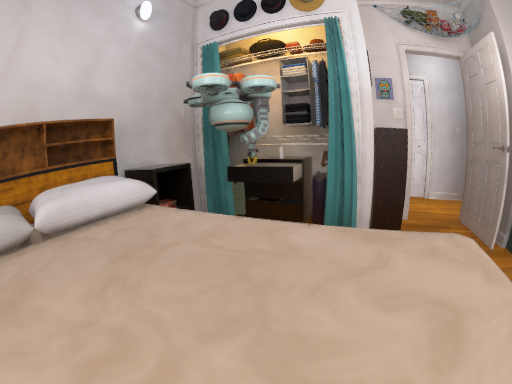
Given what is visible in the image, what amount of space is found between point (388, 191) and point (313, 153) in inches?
41.72

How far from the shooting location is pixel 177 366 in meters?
0.22

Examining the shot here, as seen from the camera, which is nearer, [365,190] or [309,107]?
[365,190]

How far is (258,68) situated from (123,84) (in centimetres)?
174.3

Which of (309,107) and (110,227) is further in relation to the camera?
(309,107)

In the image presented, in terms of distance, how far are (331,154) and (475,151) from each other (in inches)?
70.16

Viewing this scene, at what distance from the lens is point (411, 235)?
563 mm

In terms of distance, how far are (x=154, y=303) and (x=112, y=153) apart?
4.308 ft

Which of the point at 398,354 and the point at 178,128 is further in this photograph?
the point at 178,128

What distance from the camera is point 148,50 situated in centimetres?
156.4

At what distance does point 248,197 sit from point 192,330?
223.5 cm

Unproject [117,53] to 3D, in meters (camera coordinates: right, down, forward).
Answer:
(-1.127, -1.127, 1.290)

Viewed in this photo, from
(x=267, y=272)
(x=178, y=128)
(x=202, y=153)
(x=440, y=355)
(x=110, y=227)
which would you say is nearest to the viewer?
(x=440, y=355)

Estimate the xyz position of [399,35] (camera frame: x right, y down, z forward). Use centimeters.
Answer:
(169.2, -184.5, 173.4)

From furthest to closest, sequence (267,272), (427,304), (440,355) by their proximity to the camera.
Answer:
(267,272), (427,304), (440,355)

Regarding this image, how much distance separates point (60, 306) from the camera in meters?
0.28

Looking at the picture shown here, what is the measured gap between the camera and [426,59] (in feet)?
8.06

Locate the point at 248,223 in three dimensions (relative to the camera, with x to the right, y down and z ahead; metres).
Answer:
(-0.027, 0.112, 0.778)

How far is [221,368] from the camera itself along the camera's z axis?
0.22 metres

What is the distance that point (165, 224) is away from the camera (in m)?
0.79

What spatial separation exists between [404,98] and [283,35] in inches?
65.58

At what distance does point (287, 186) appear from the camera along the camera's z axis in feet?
7.28

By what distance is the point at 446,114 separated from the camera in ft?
8.34
